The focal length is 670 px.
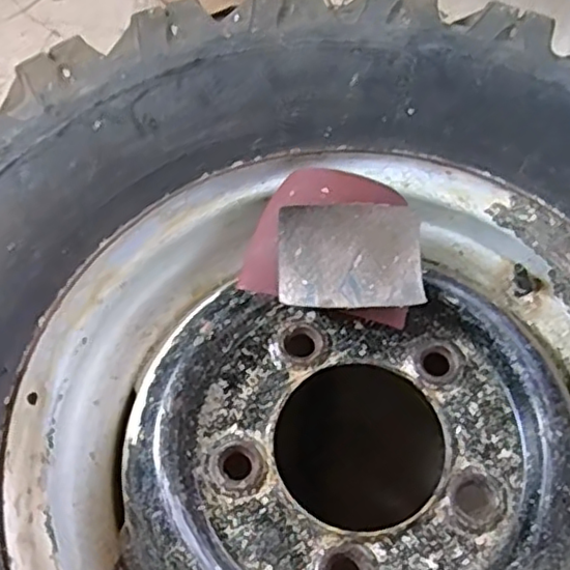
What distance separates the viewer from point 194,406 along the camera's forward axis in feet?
1.490

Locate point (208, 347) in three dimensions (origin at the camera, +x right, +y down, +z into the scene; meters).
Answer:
(-0.052, 0.043, 0.462)

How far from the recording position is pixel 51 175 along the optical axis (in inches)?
18.90

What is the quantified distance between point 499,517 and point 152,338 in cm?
27.5

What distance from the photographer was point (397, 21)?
1.826 ft

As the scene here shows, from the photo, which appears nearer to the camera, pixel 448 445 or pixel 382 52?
pixel 448 445

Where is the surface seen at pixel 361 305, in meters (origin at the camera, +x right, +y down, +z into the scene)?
(0.052, 0.014, 0.457)

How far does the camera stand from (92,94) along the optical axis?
507 millimetres

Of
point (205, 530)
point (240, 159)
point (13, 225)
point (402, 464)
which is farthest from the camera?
point (402, 464)

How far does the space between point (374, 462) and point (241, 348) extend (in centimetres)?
18.1

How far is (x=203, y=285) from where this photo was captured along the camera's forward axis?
52.7cm

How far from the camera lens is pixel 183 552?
1.300ft

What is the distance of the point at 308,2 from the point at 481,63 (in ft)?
0.505

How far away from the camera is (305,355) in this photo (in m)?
0.473

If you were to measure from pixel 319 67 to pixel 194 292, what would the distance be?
19.7 centimetres

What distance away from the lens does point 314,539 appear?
0.413 m

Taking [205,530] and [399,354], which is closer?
[205,530]

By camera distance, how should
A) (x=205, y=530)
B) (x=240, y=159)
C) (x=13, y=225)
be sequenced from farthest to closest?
(x=240, y=159)
(x=13, y=225)
(x=205, y=530)

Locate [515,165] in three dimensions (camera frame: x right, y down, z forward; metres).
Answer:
(0.174, -0.090, 0.509)

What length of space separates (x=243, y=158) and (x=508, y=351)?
0.240 metres

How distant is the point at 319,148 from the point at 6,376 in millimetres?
277

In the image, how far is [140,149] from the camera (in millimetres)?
499
